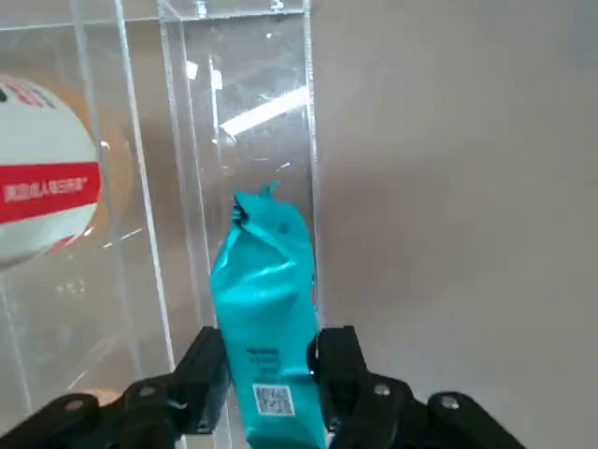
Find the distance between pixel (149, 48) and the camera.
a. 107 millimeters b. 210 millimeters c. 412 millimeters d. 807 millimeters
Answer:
b. 210 millimeters
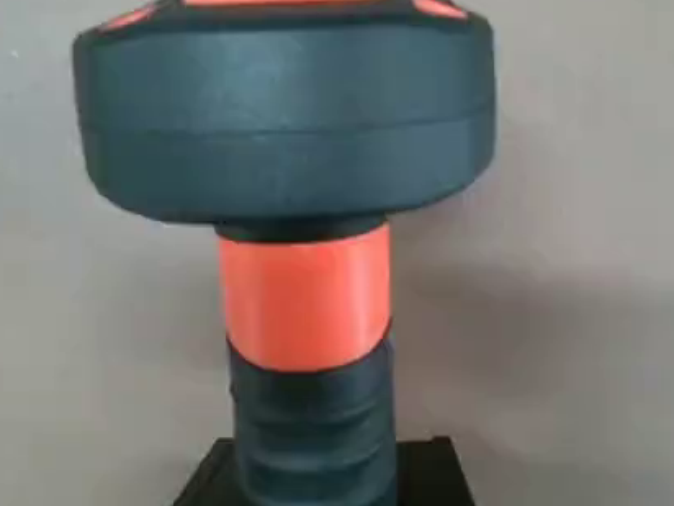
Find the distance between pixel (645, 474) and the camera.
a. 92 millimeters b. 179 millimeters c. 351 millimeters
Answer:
b. 179 millimeters
